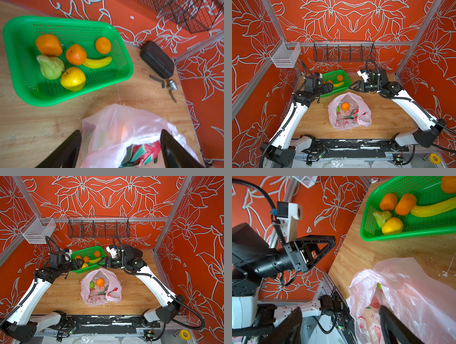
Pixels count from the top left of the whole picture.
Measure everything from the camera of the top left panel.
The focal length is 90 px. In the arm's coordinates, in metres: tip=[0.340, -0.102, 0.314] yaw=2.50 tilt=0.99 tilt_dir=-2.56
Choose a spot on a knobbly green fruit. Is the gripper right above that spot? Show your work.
Knobbly green fruit: pixel (51, 67)
Going straight down, the gripper lands at: (80, 131)
Offset right in the picture ≈ -0.123 m
Offset up in the picture ≈ 0.169 m
Picture right, in the arm's axes = (cos(yaw), sin(yaw)) = (cos(2.50), sin(2.50)) = (-0.801, 0.598)
Picture up, in the arm's axes = (-sin(yaw), cos(yaw)) = (-0.598, -0.801)
Move = offset right × picture right + offset up × picture up = -0.123 × (-0.801, 0.598) + 0.169 × (-0.598, -0.801) = (-0.003, -0.209) m
New position = tip + move = (0.340, -0.102) + (-0.003, -0.209) = (0.337, -0.311) m
Length of the move = √((-0.003)² + (-0.209)²) = 0.209 m
Lined up (within 0.02 m)? 0.209 ≥ 0.02, so no
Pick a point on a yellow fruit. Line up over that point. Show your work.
Yellow fruit: pixel (73, 79)
Going straight down, the gripper lands at: (80, 131)
Offset right in the picture ≈ -0.055 m
Offset up in the picture ≈ 0.142 m
Picture right, in the arm's axes = (cos(yaw), sin(yaw)) = (cos(2.50), sin(2.50)) = (-0.801, 0.598)
Picture up, in the arm's axes = (-sin(yaw), cos(yaw)) = (-0.598, -0.801)
Move = offset right × picture right + offset up × picture up = -0.055 × (-0.801, 0.598) + 0.142 × (-0.598, -0.801) = (-0.041, -0.147) m
New position = tip + move = (0.340, -0.102) + (-0.041, -0.147) = (0.299, -0.249) m
Length of the move = √((-0.041)² + (-0.147)²) = 0.153 m
Lined up already (within 0.02 m)? 0.153 ≥ 0.02, so no
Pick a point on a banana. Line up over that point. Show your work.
Banana: pixel (98, 62)
Going straight down, the gripper lands at: (80, 131)
Offset right in the picture ≈ 0.028 m
Offset up in the picture ≈ 0.251 m
Picture right, in the arm's axes = (cos(yaw), sin(yaw)) = (cos(2.50), sin(2.50)) = (-0.801, 0.598)
Picture up, in the arm's axes = (-sin(yaw), cos(yaw)) = (-0.598, -0.801)
Move = offset right × picture right + offset up × picture up = 0.028 × (-0.801, 0.598) + 0.251 × (-0.598, -0.801) = (-0.173, -0.184) m
New position = tip + move = (0.340, -0.102) + (-0.173, -0.184) = (0.167, -0.286) m
Length of the move = √((-0.173)² + (-0.184)²) = 0.253 m
Lined up already (within 0.02 m)? 0.253 ≥ 0.02, so no
